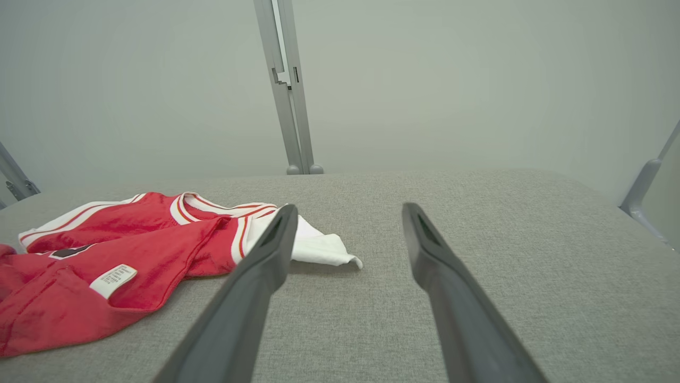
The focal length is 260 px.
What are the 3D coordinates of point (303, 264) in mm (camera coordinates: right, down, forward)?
(-38, 77, 273)

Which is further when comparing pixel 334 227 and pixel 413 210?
pixel 334 227

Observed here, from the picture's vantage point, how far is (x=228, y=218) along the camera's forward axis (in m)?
0.306

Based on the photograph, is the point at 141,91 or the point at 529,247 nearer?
the point at 529,247

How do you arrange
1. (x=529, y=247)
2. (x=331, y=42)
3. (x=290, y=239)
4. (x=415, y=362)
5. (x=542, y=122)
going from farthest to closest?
(x=542, y=122), (x=331, y=42), (x=529, y=247), (x=415, y=362), (x=290, y=239)

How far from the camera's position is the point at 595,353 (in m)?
0.184

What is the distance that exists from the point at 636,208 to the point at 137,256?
113.6 centimetres

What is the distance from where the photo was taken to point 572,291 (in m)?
0.227

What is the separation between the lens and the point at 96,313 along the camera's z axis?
21.7 centimetres

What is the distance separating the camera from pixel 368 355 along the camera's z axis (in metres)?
0.197

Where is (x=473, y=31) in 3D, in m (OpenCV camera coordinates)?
(0.287, -0.341, 0.557)

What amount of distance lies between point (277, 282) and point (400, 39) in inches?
24.74

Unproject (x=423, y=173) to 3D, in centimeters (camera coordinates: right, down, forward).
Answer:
(13.6, -2.7, 42.8)

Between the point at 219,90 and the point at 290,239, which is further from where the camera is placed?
the point at 219,90

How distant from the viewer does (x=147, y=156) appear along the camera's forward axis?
78.8cm

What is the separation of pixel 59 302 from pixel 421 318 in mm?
322

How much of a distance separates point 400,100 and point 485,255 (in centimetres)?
47.3

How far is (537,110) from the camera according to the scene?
63.2cm

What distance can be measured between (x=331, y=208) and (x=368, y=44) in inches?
16.81

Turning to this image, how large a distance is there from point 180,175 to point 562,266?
0.915 m

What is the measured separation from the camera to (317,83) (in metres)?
0.641

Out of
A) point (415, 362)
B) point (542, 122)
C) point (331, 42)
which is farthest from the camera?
point (542, 122)

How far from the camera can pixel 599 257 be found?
0.259m
